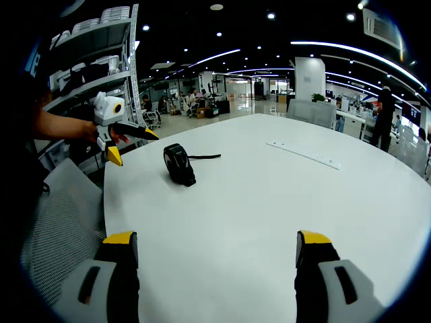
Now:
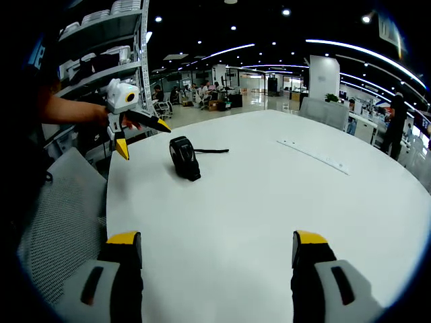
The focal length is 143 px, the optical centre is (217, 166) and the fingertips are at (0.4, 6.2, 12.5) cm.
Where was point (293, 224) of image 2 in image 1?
[290, 222]
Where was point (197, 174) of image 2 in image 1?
[192, 179]
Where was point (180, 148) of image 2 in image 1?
[174, 155]
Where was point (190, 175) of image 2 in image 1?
[186, 180]
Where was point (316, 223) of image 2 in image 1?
[313, 219]
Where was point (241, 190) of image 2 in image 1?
[236, 191]
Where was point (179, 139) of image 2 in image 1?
[173, 146]
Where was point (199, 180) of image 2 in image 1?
[194, 185]
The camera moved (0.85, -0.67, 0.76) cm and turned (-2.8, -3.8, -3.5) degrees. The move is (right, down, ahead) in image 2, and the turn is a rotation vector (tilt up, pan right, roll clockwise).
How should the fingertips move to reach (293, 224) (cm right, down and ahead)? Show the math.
Same point in image 1: (290, 222)
Lens distortion: too large to triangulate
Depth: about 20.4 cm
Right of the camera: about 12.8 cm
Down from the camera: about 9.9 cm
From the fingertips = (right, down, depth) - fingertips = (12.8, 9.9, 20.4) - (0.4, 6.2, 12.5) = (12.4, 3.7, 7.9) cm
Is that point where the fingertips would close? no
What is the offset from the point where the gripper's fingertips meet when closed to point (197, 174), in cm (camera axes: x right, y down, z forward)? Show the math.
Same point in image 1: (192, 179)
Lens distortion: small
Corrected for the turn = (192, 179) rotated by (2.8, 3.8, 3.5) degrees = (201, 171)
Shift in x = 201 - 197 = 4 px, too small to triangulate
Depth: about 32.7 cm
Right of the camera = (x - centre x) * depth / focal length = (197 - 217) * 32.7 / 143 = -4.6 cm
Down from the camera = (y - centre y) * depth / focal length = (174 - 166) * 32.7 / 143 = 1.8 cm
From the fingertips = (right, down, depth) - fingertips = (-4.6, 1.8, 32.7) - (0.4, 6.2, 12.5) = (-5.0, -4.4, 20.2) cm
Is that point where the fingertips would close? no
